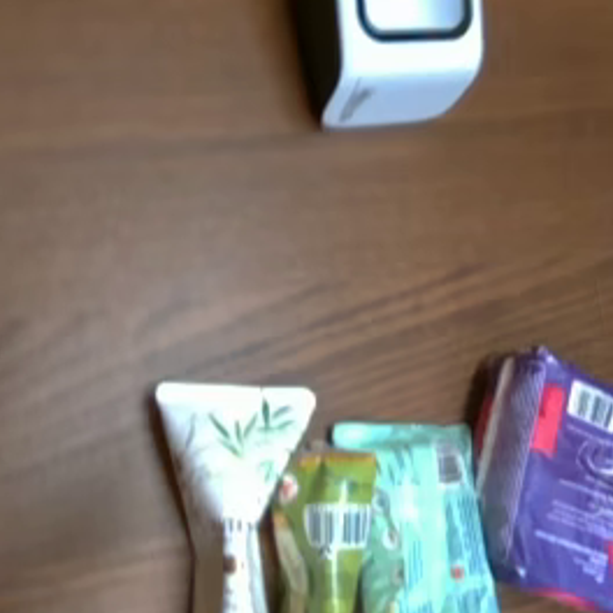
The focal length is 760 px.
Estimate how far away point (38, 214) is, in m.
0.387
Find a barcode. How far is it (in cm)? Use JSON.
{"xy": [335, 521], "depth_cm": 35.1}
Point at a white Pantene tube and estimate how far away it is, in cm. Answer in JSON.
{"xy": [233, 426], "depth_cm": 37.4}
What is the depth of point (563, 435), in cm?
39.8
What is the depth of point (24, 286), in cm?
37.9
